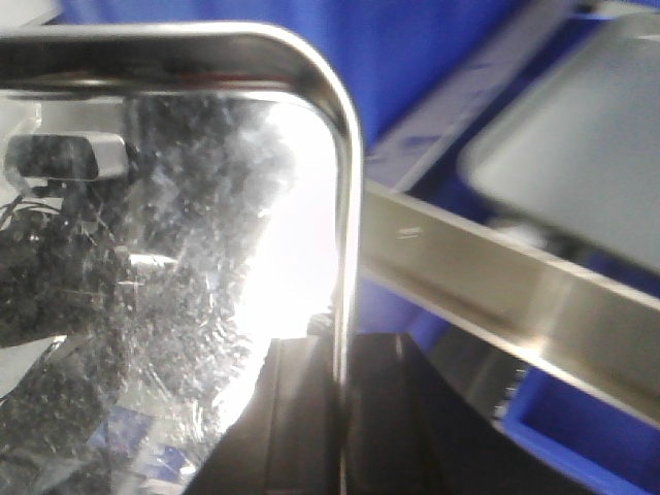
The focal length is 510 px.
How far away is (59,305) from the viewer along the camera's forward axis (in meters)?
0.152

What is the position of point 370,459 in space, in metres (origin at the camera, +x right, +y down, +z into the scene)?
(0.006, 0.033, 0.075)

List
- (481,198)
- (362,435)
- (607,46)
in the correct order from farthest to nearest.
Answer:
1. (607,46)
2. (481,198)
3. (362,435)

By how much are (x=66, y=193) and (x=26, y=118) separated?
0.099 ft

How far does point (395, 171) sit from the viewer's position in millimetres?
345

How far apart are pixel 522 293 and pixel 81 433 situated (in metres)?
0.236

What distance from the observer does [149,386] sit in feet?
0.472

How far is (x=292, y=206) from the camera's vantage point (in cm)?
14.1

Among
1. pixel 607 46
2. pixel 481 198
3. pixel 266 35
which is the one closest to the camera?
pixel 266 35

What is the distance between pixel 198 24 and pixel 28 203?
75 mm

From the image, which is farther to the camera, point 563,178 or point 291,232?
point 563,178

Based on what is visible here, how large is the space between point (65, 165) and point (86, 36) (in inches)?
1.48

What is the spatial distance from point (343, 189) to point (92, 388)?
0.091 m

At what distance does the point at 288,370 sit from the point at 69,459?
0.094 meters

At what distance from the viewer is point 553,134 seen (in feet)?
1.215

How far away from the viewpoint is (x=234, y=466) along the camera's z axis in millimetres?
70

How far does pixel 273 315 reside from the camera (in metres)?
0.140

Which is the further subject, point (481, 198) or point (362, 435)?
point (481, 198)

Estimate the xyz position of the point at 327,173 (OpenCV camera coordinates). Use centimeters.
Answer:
(-0.1, -1.6, 14.0)

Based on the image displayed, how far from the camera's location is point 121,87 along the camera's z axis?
15.5 cm

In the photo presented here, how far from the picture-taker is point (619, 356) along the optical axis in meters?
0.277

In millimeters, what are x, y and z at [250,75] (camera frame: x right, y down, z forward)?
(-22, -44, 143)

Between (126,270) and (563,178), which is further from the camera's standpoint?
(563,178)
